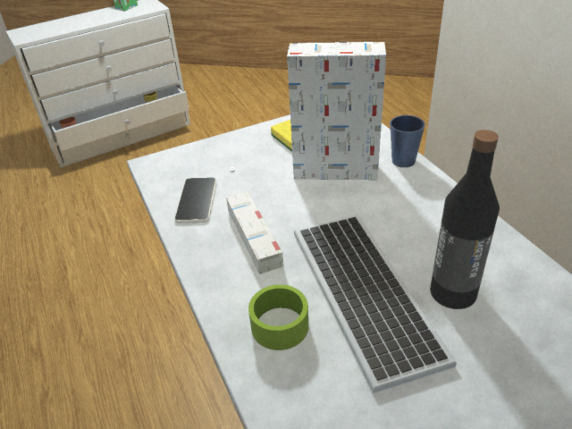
Between pixel (214, 348) and the phone @ (196, 200), the one that comes first in depth is pixel (214, 348).
The distance between the lens and the cup @ (404, 140) is 1.134 meters.
The range from the camera to the bottle @ (466, 229) is 0.772 meters.
The camera is separated from pixel (253, 307) by 0.841 meters.
The phone @ (196, 200) and the cup @ (404, 140) are 0.448 meters apart.
Compared with pixel (446, 294), pixel (426, 236) is farther from the lens by 0.148 meters.
Seen from the camera, pixel (295, 169) lies at a depth of 1.157 meters.
The distance between the lens and pixel (447, 359) is 0.790 meters.
